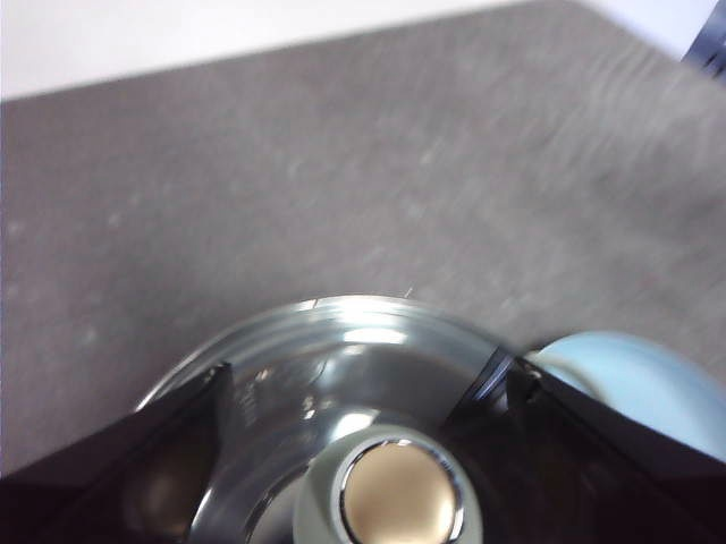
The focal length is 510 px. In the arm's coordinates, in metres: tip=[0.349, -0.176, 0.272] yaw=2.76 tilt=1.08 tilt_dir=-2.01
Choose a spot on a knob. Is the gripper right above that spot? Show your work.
Knob: pixel (397, 499)
Spot straight below the gripper: (353, 464)
Error right in the picture ≈ 0.015 m
Error up in the picture ≈ -0.011 m
Picture right, in the arm's axes = (cos(yaw), sin(yaw)) = (cos(2.76), sin(2.76)) = (-0.928, 0.372)
Picture up, in the arm's axes = (-sin(yaw), cos(yaw)) = (-0.372, -0.928)
Move = error right · picture right + error up · picture up = 0.015 · (-0.928, 0.372) + (-0.011) · (-0.372, -0.928) = (-0.010, 0.016) m
New position = tip + move = (0.349, -0.176) + (-0.010, 0.016) = (0.339, -0.160) m
Length of the move = √((-0.010)² + 0.016²) = 0.019 m
Lined up (within 0.02 m)? 0.019 < 0.02, so yes
